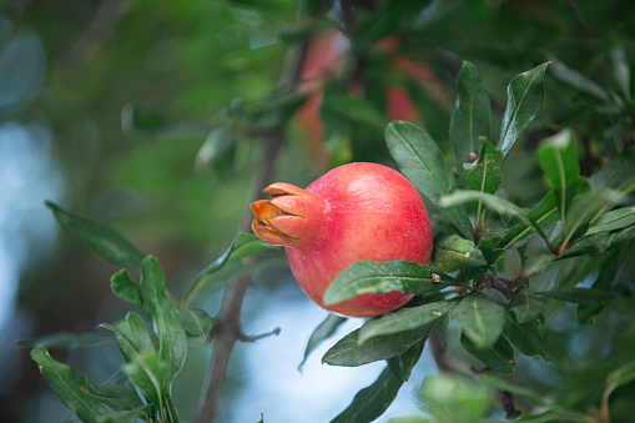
Q: which one is more distant the pomegranate crown or the surface at (538, 127)
A: The surface at (538, 127)
Q: Which is the far one, the pomegranate at (346, 230) or the surface at (121, 251)?
A: The surface at (121, 251)
Q: how far is it the green leaf at (386, 280) to the pomegranate at (346, 230)
A: 4.0 cm
